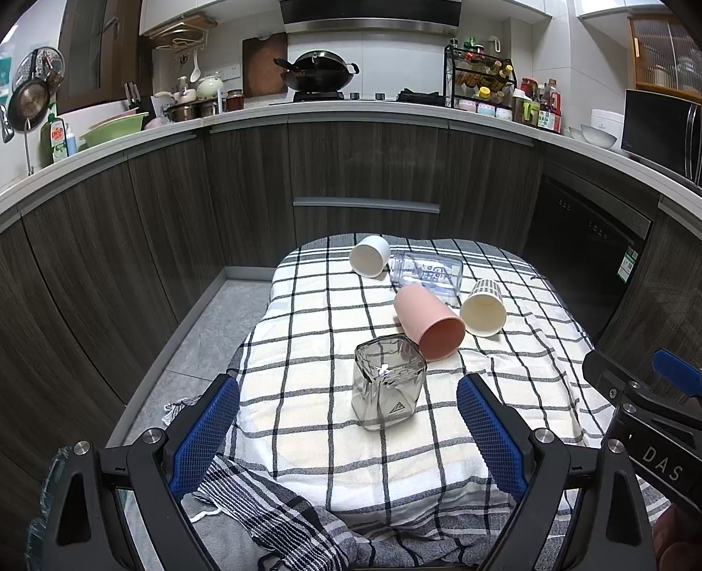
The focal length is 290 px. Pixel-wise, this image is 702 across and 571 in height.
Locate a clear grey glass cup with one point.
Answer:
[386,381]

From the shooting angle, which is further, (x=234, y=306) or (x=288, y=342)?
(x=234, y=306)

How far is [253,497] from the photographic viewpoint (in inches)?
6.74

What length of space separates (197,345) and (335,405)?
933mm

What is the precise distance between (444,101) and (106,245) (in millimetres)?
1334

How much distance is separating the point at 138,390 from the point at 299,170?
1.005m

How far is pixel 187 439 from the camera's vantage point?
64 millimetres

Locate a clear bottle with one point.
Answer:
(425, 271)

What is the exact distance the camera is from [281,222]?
118.6 cm

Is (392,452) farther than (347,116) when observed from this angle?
No

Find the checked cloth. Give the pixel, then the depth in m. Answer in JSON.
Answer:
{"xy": [331, 439], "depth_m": 0.277}

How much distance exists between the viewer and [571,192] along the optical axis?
696mm

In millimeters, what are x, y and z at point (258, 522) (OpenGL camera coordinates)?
(-70, -178, -153)

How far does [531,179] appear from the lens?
93.9cm

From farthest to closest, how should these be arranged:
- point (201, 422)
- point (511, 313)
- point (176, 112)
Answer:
point (176, 112)
point (511, 313)
point (201, 422)

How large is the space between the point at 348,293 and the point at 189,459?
1.455ft

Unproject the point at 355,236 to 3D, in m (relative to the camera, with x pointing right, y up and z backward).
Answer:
(0.010, 0.121, -0.699)

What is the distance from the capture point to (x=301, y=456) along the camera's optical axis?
0.257m

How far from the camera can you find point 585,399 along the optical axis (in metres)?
0.288

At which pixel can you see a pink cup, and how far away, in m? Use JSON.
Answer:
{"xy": [427, 323], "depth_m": 0.342}

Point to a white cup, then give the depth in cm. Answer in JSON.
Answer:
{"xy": [370, 256], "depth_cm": 52.2}

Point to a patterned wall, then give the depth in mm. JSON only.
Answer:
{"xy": [485, 308], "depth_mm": 396}

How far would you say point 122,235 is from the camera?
643mm
